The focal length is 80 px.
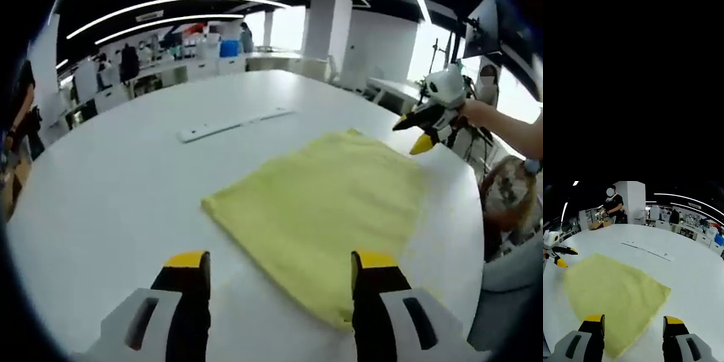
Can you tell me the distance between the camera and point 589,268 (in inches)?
11.02

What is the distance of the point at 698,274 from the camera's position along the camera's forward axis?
24.4 cm

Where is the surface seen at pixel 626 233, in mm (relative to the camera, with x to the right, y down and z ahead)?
(-60, -318, 614)

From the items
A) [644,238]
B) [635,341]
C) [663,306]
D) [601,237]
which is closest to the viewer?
[635,341]

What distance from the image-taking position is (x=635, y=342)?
109 millimetres

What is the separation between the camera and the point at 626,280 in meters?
0.23

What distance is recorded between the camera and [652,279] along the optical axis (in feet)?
0.73

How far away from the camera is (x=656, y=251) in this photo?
36.1cm

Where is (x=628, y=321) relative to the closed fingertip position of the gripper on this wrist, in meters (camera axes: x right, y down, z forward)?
(-0.021, 0.034, 0.020)

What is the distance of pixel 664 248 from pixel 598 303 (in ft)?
1.27

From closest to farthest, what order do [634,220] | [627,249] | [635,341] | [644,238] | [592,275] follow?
[635,341], [592,275], [627,249], [644,238], [634,220]

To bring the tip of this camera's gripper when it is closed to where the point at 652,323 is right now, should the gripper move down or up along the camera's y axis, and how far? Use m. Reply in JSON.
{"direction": "down", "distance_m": 0.041}

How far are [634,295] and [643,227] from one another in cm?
82.3

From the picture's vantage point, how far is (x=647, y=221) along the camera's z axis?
2339 millimetres

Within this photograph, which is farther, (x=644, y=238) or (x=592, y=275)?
(x=644, y=238)

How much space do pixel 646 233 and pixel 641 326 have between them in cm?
62.9

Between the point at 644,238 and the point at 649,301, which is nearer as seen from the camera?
the point at 649,301

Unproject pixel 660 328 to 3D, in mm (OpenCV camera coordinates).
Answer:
(56, 116, 129)

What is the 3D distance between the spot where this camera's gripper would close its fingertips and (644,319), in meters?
0.04

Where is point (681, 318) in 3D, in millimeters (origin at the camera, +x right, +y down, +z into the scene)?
(113, 107, 137)

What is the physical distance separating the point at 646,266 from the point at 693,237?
458.8cm

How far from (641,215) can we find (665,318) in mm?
2689

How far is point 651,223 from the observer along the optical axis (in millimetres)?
2260

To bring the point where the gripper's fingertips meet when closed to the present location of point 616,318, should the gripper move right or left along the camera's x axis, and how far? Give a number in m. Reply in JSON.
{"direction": "left", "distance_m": 0.047}

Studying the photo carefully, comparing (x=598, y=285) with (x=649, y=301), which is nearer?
(x=649, y=301)

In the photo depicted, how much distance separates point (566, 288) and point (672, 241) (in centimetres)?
63.5

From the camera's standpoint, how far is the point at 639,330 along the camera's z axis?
0.414ft
